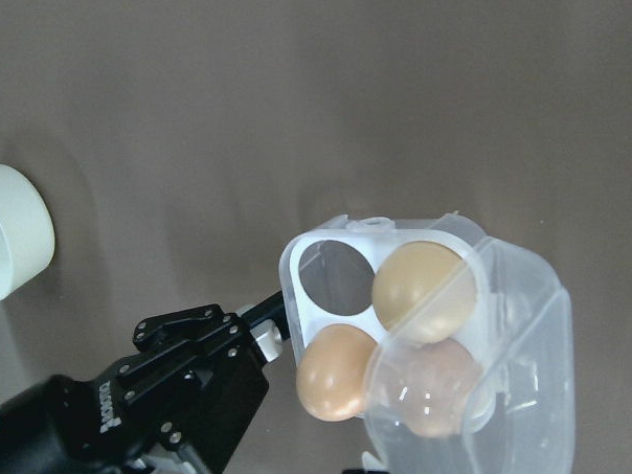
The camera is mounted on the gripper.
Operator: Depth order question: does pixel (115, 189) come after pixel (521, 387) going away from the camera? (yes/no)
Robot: Yes.
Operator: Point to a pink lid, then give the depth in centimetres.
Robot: Not in this picture.
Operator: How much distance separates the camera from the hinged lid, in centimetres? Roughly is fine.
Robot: 21 centimeters.
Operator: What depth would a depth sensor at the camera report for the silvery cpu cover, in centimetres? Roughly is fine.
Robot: Not in this picture.
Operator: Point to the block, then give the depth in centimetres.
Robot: No block visible.
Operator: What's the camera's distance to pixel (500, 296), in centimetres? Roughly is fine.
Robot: 21 centimeters.
